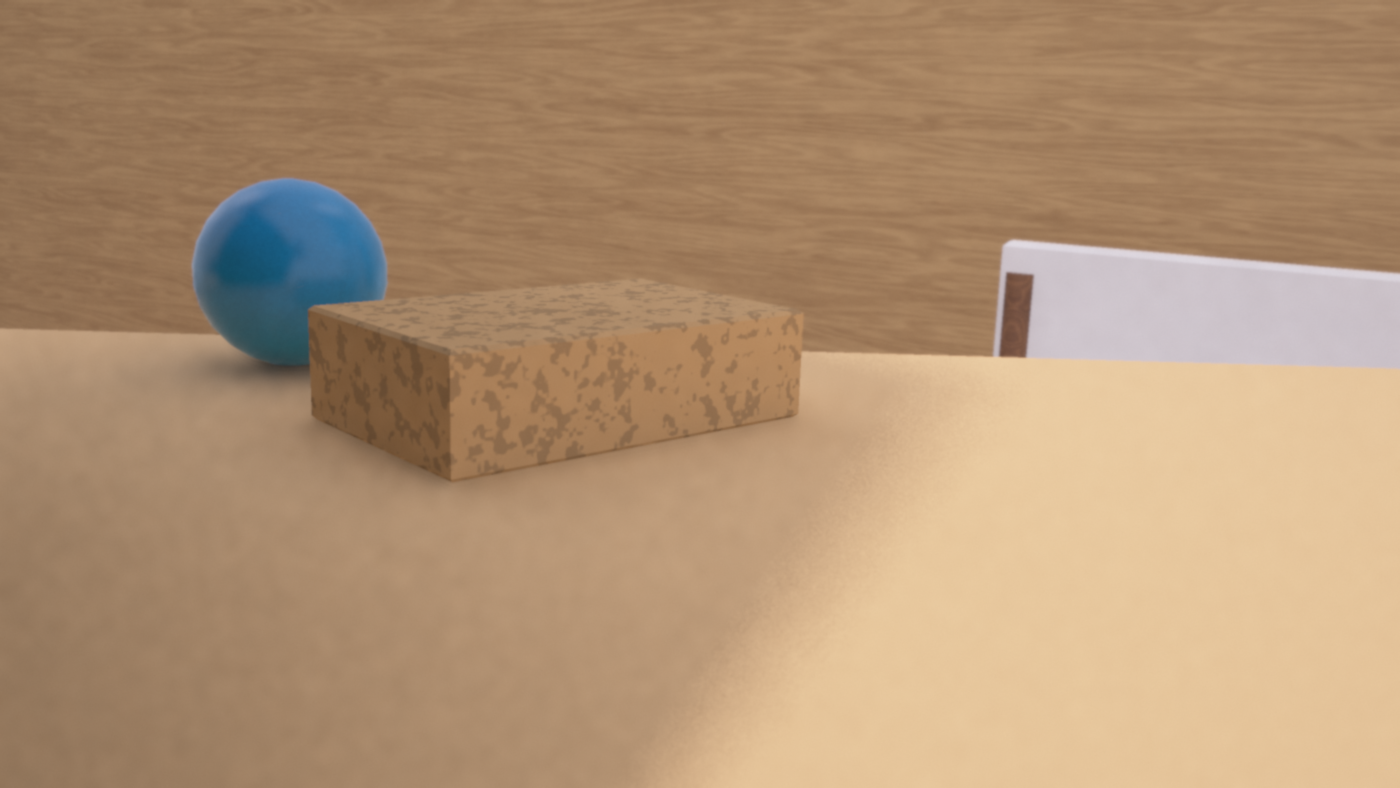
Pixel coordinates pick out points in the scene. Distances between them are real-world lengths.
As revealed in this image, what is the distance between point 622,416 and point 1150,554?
3.70 inches

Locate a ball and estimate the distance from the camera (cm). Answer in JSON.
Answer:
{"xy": [283, 265], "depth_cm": 27.2}

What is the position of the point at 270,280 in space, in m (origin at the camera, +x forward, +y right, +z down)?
(0.272, -0.092, -0.024)

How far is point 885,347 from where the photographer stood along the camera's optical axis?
251.6cm

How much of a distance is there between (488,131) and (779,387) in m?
2.823

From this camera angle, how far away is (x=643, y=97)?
2720 millimetres

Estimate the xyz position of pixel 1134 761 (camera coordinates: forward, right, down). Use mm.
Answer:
(128, 44, 37)

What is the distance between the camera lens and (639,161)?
2.753 meters

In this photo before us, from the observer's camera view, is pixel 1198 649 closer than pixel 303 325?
Yes

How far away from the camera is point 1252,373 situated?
325mm

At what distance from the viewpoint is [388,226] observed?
10.477 feet

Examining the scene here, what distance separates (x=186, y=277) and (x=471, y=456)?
375.7 cm

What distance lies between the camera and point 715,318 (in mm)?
244

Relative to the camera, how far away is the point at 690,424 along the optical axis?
24.4cm

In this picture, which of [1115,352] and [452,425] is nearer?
[452,425]

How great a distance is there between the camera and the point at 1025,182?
7.577 feet

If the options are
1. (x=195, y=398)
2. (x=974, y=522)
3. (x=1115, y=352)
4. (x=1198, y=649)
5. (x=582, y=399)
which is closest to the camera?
(x=1198, y=649)

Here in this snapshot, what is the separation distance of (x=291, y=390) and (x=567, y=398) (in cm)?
8.1
